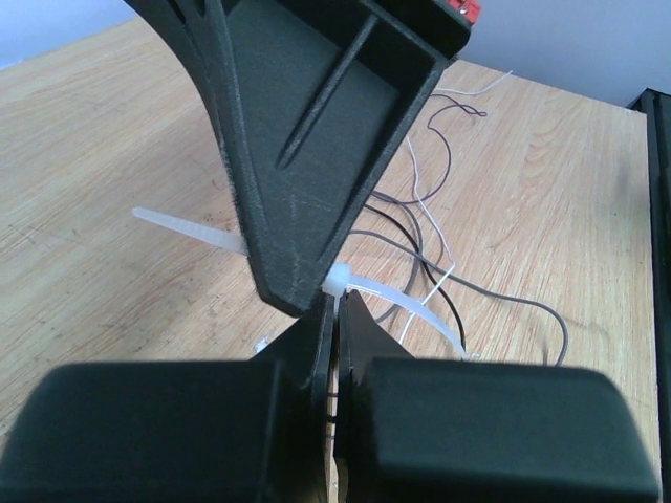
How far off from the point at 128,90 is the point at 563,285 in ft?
1.597

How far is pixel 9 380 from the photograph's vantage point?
0.790 ft

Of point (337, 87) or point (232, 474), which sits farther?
point (337, 87)

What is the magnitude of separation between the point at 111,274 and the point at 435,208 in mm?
272

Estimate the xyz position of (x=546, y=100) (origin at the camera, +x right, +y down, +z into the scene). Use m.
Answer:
(0.277, -0.201, 0.534)

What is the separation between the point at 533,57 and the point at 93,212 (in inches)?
24.45

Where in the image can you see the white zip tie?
(338, 280)

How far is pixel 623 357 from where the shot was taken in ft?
0.951

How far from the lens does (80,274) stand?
29.5 cm

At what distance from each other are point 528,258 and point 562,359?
93mm

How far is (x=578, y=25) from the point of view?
56.3 centimetres

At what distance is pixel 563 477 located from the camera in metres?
0.029

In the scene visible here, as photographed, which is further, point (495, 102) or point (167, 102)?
point (495, 102)

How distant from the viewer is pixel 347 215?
0.354ft

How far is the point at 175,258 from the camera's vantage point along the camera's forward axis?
0.312 metres

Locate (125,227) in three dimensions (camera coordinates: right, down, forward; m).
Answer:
(-0.169, -0.020, 0.327)

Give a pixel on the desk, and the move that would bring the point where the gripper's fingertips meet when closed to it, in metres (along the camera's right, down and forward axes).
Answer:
(127, 137), offset (-0.201, -0.132, 0.254)

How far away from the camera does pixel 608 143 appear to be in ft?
1.571

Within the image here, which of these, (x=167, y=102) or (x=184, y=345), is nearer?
(x=184, y=345)
